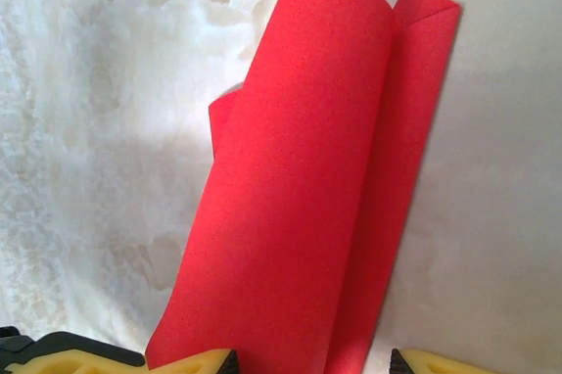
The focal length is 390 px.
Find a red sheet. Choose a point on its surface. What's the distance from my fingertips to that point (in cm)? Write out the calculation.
Where the fingertips would meet: at (316, 368), depth ≈ 9.3 cm
Red sheet: at (295, 238), depth ≈ 8.9 cm
Ahead = object depth − fingertip depth = 8.9 − 9.3 = -0.4 cm
Right of the fingertips ≈ -0.5 cm
Down from the fingertips ≈ -3.2 cm
Distance = √(ahead² + right² + down²) = √((-0.4)² + (-0.5)² + (-3.2)²) = 3.3 cm
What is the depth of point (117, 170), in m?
0.18
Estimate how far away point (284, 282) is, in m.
0.09
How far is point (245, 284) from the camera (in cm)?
9.4
